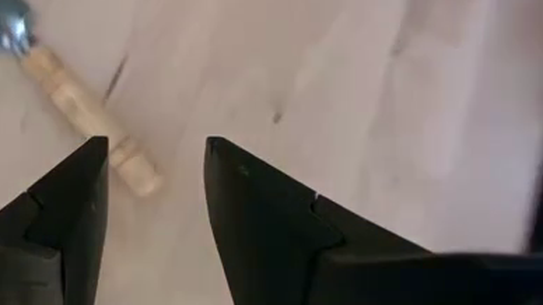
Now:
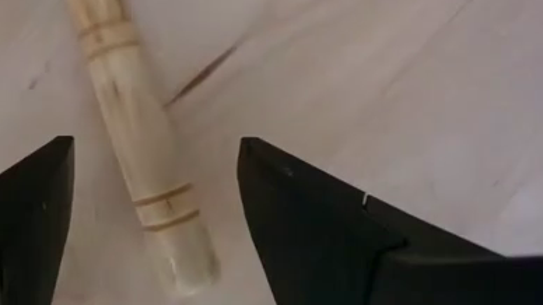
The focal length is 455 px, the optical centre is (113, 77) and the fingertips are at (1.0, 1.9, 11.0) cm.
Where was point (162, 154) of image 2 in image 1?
[110, 125]
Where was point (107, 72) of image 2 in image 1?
[63, 96]
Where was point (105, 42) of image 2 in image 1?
[55, 82]
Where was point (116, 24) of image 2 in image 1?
[58, 71]
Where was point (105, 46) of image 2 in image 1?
[56, 84]
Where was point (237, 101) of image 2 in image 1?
[140, 87]
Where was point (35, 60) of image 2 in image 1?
[18, 109]
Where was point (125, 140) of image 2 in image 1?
[87, 124]
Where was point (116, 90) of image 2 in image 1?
[71, 104]
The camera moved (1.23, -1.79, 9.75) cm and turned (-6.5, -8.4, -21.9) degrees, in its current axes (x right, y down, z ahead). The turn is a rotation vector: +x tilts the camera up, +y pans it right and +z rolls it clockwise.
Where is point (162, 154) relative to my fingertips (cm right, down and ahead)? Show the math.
Match in image 1: (110, 125)
Lens distortion: small
Without the rotation = (110, 125) rotated by (6.5, 8.4, 21.9) degrees = (167, 83)
Shift in y = 83 - 154 = -71 px
Pixels from centre = 83 - 77 = 6 px
Depth = (focal length × move down - pixels from centre × move ahead) / shift = (455 × (-1.79) - 6 × 9.75) / (-71) = (-814.45 - 58.5) / (-71) = -872.95 / (-71) = 12.3 cm
Right of the camera = (x - centre x) × depth / focal length = (162 - 113) × 12.3 / 455 = 1.3 cm
Down from the camera = (y - centre y) × depth / focal length = (154 - 77) × 12.3 / 455 = 2.1 cm
Offset = (right, down, depth) - fingertips = (1.3, 2.1, 12.3) - (1.0, 1.9, 11.0) = (0.3, 0.2, 1.3) cm
Is that point where the fingertips would close? maybe
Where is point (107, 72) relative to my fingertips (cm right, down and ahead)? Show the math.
Match in image 1: (63, 96)
Lens distortion: small
Without the rotation = (63, 96) rotated by (6.5, 8.4, 21.9) degrees = (135, 38)
Shift in y = 38 - 72 = -34 px
Pixels from centre = 38 - 77 = -39 px
Depth = (focal length × move down - pixels from centre × move ahead) / shift = (455 × (-1.79) - (-39) × 9.75) / (-34) = (-814.45 - (-380.25)) / (-34) = -434.2 / (-34) = 12.8 cm
Right of the camera = (x - centre x) × depth / focal length = (107 - 113) × 12.8 / 455 = -0.2 cm
Down from the camera = (y - centre y) × depth / focal length = (72 - 77) × 12.8 / 455 = -0.1 cm
Offset = (right, down, depth) - fingertips = (-0.2, -0.1, 12.8) - (1.0, 1.9, 11.0) = (-1.2, -2.0, 1.8) cm
Is that point where the fingertips would close? no
